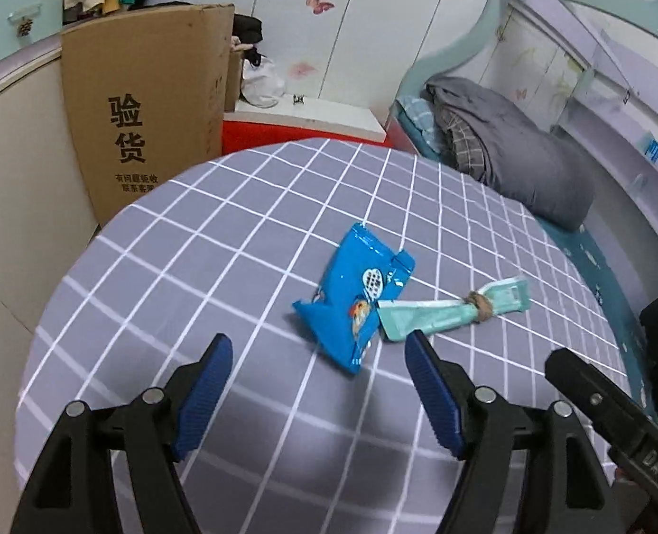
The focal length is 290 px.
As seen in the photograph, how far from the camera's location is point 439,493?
111 mm

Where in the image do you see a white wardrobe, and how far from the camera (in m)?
(315,16), 0.928 m

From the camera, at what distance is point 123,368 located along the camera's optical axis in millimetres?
112

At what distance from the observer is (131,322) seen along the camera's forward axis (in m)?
0.13

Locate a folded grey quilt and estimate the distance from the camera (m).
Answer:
(519, 158), 0.851 m

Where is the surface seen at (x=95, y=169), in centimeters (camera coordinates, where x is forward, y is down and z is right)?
(65.7, -30.5, -72.9)

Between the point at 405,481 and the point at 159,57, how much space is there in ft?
2.69

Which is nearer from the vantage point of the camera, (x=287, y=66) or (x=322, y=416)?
(x=322, y=416)

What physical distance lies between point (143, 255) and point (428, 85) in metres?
1.47

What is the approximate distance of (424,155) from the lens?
1.08 m

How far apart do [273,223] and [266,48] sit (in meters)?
1.29

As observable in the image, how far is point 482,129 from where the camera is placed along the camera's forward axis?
0.87m

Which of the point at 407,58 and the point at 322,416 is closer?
the point at 322,416

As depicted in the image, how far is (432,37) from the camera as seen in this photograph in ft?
3.33

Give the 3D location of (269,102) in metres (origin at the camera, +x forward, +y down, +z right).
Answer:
(1.049, -0.682, -0.240)

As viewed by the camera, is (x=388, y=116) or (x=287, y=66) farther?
(x=388, y=116)

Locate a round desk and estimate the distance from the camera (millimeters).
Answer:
(230, 239), 182 millimeters

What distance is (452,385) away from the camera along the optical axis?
79 millimetres

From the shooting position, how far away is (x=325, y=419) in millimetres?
128

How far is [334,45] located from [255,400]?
4.679 ft
